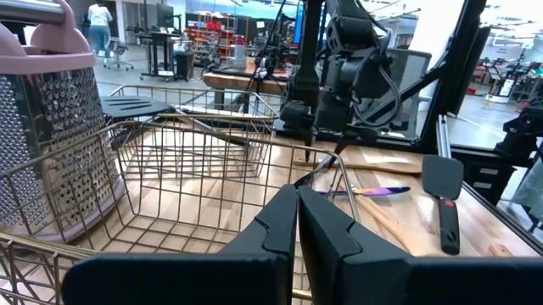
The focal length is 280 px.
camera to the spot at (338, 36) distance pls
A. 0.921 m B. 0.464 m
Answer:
B
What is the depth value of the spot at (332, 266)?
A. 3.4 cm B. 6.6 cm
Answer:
B
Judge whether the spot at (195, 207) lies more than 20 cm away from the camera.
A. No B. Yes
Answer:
B
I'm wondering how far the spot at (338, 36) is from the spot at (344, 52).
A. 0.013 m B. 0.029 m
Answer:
B
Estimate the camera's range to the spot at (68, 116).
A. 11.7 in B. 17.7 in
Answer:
A
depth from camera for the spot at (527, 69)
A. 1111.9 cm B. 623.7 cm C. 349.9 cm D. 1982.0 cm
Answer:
C
